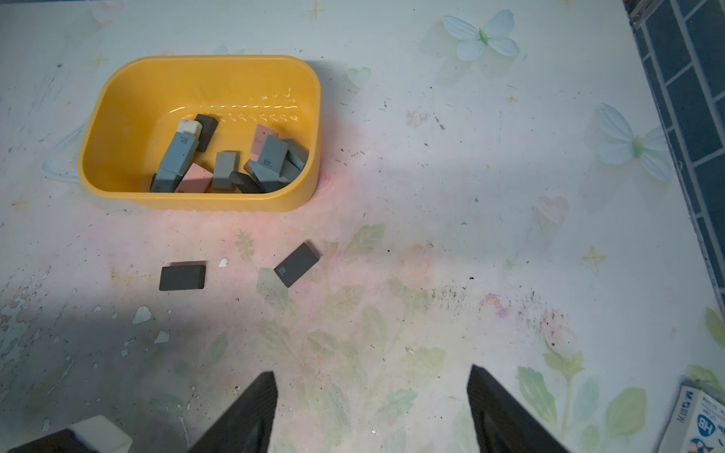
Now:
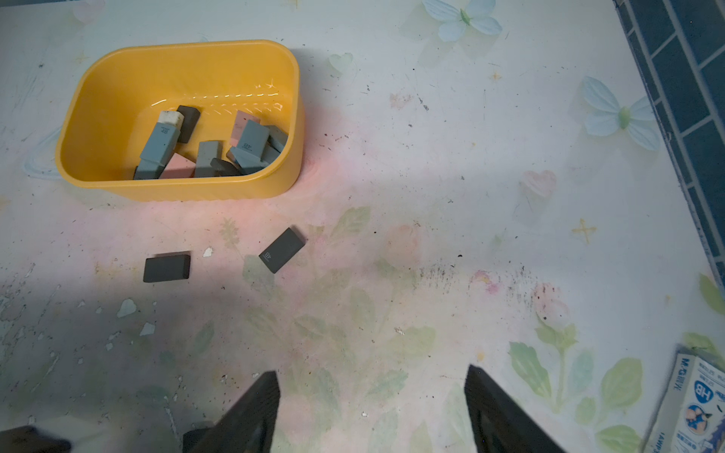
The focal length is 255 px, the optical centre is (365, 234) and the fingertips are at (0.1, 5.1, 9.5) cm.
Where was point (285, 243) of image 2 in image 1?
[299, 258]
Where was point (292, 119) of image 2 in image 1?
[312, 137]
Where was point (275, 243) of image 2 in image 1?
[290, 257]
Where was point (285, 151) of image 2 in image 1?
[306, 170]
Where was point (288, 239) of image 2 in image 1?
[303, 254]
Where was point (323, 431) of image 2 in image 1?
[333, 446]
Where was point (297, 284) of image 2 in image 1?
[310, 299]
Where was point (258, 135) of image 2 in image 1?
[277, 150]
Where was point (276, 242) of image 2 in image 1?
[291, 256]
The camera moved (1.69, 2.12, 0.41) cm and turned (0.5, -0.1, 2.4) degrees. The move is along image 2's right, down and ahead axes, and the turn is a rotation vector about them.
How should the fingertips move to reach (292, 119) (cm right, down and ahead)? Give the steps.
Same point in image 1: (312, 137)
Lens distortion: small
Corrected for the turn = (312, 137) rotated by (-0.5, 0.1, -2.4) degrees = (309, 142)
Shift in y = 142 − 119 = 23 px
Pixels from centre = 142 − 234 = -92 px
Depth = (focal length × move down − pixels from centre × move ahead) ÷ shift = (255 × 2.12 − (-92) × 0.41) ÷ 23 = (540.6 − (-37.72)) ÷ 23 = 578.32 ÷ 23 = 25.1 cm
Right of the camera ≈ -7.2 cm
Down from the camera ≈ -10.6 cm
Offset = (right, down, depth) − fingertips = (-7.2, -10.6, 25.1) − (0.1, 5.1, 9.5) = (-7.3, -15.7, 15.6) cm
If I closed now, would that point be between the fingertips? no
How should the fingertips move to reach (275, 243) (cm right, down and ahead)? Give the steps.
Same point in image 1: (290, 257)
Lens distortion: small
Corrected for the turn = (290, 257) rotated by (-0.5, 0.1, -2.4) degrees = (291, 262)
Shift in y = 262 − 243 = 19 px
Pixels from centre = 262 − 234 = 28 px
Depth = (focal length × move down − pixels from centre × move ahead) ÷ shift = (255 × 2.12 − 28 × 0.41) ÷ 19 = (540.6 − 11.48) ÷ 19 = 529.12 ÷ 19 = 27.8 cm
Right of the camera = (x − centre x) × depth ÷ focal length = (275 − 365) × 27.8 ÷ 255 = -9.8 cm
Down from the camera = (y − centre y) × depth ÷ focal length = (243 − 234) × 27.8 ÷ 255 = 1.0 cm
Offset = (right, down, depth) − fingertips = (-9.8, 1.0, 27.8) − (0.1, 5.1, 9.5) = (-9.9, -4.1, 18.3) cm
If I closed now, would that point be between the fingertips? no
